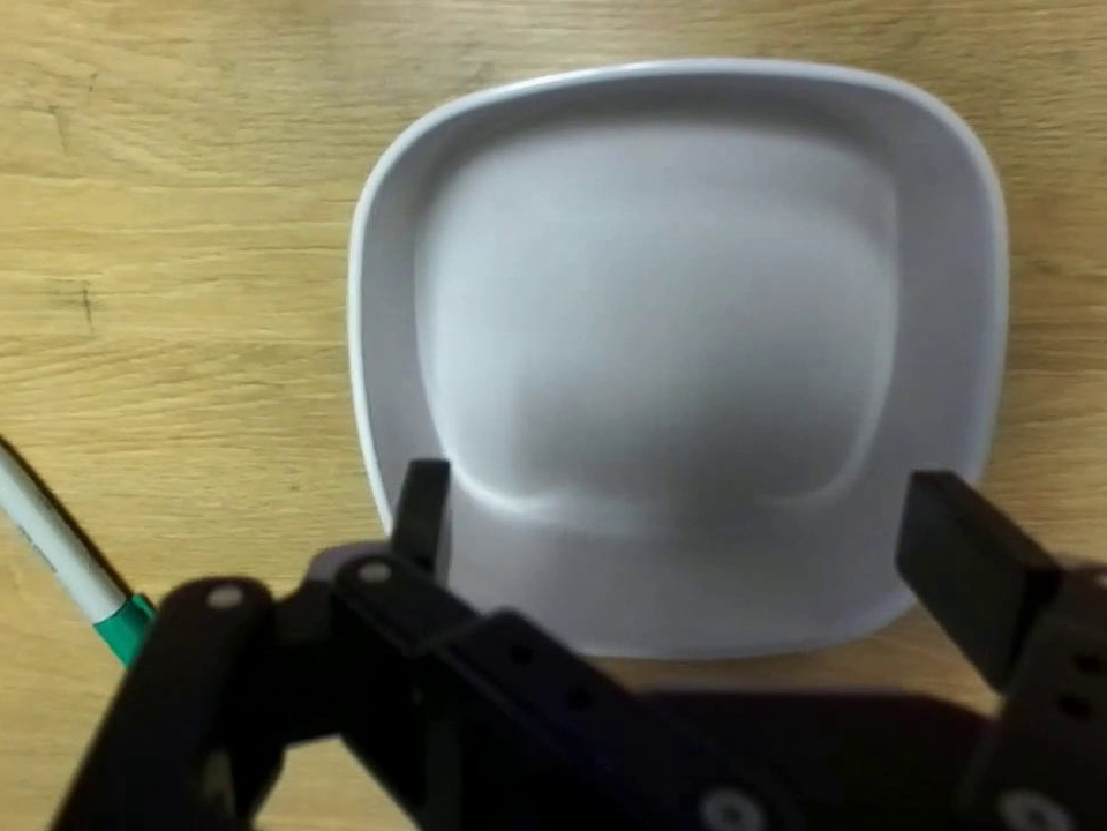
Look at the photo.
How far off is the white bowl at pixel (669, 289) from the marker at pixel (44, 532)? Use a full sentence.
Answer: The segment joining the marker at pixel (44, 532) and the white bowl at pixel (669, 289) has a length of 26.0 cm.
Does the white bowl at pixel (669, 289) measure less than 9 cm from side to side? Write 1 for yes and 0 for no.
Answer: 0
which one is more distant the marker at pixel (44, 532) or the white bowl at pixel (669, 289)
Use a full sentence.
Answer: Between the marker at pixel (44, 532) and the white bowl at pixel (669, 289), the one lying at greater depth is the marker.
